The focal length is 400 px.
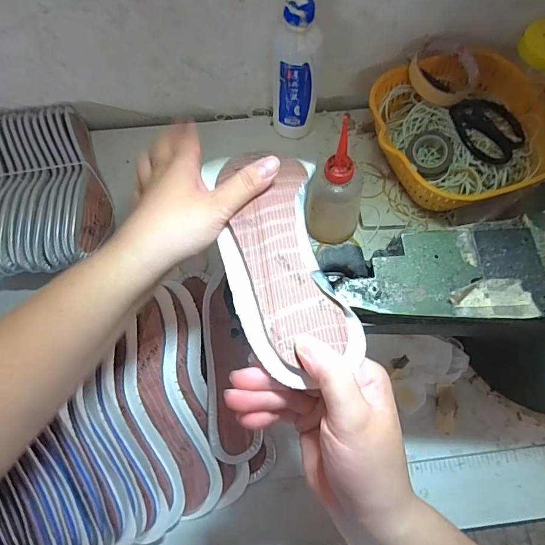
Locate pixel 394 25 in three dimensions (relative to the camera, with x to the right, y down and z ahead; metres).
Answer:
(0.144, -0.290, 0.461)

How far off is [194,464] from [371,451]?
230 millimetres

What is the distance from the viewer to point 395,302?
0.279m

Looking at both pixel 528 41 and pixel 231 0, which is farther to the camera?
pixel 528 41

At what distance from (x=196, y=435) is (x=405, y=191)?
381mm

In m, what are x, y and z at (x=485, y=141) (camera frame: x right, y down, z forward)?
(0.254, -0.156, 0.467)

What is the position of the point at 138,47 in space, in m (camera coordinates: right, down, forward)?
(-0.152, -0.256, 0.452)

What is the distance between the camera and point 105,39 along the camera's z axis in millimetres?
439

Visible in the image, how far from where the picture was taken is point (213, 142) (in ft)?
1.881

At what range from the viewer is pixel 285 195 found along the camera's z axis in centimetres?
30.6

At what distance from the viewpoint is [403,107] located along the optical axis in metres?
0.522

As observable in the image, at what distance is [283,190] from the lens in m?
0.308

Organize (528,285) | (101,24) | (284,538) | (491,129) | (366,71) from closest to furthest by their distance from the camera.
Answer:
(528,285) → (284,538) → (101,24) → (491,129) → (366,71)

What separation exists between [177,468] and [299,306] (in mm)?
233

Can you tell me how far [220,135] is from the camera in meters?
0.569

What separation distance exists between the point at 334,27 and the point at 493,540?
122.2 centimetres

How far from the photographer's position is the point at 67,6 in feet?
1.312

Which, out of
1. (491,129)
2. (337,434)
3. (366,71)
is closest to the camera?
(337,434)

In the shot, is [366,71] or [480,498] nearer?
[480,498]

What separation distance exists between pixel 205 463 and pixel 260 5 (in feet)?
1.562

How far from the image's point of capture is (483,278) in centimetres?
28.3

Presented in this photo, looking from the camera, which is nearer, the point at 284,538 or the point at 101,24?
the point at 284,538

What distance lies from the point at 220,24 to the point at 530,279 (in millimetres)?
401
